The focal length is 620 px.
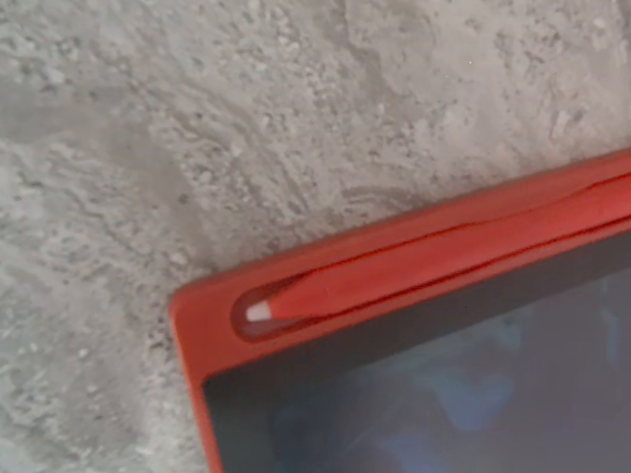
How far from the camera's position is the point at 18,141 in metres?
0.101

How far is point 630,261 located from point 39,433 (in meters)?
0.123

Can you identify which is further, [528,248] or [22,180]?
[528,248]

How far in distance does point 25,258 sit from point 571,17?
0.353ft

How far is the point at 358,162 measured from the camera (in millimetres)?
116

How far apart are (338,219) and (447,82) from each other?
32mm

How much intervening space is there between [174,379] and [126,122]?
44 mm

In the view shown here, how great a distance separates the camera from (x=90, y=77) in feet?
0.332

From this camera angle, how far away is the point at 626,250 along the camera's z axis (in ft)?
0.438

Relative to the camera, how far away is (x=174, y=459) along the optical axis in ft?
0.405

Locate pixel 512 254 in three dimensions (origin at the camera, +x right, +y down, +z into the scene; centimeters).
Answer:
(4.2, 0.3, 12.5)

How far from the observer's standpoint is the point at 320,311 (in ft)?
0.386

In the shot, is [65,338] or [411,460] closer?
[65,338]

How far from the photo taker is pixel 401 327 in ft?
0.406

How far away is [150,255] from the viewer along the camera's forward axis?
111 mm

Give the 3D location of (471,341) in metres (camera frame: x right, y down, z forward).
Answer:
(0.034, 0.020, 0.129)

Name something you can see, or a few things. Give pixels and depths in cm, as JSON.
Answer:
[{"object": "table", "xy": [67, 143], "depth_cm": 10.3}]
